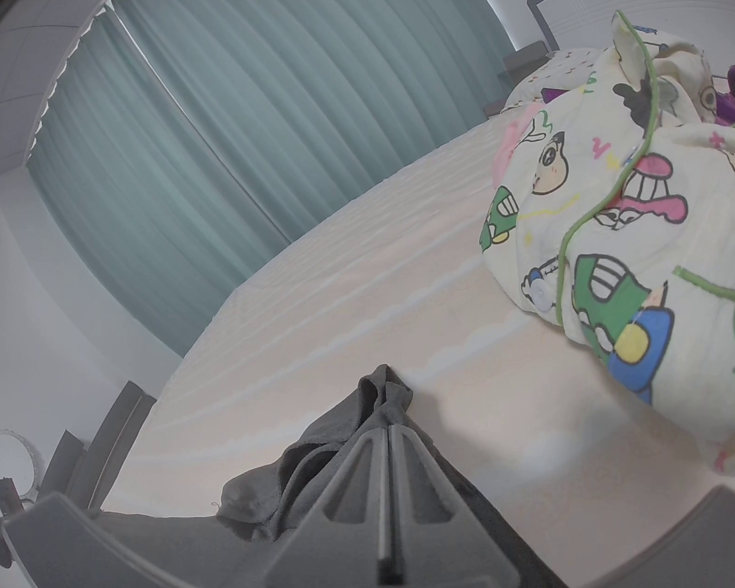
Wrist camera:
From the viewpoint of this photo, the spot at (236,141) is 1.09 meters away.
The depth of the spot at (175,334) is 1.81 meters.
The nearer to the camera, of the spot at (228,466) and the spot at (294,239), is the spot at (228,466).
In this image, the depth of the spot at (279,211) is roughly 1.31 meters.
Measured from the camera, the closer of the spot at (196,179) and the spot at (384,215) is the spot at (384,215).
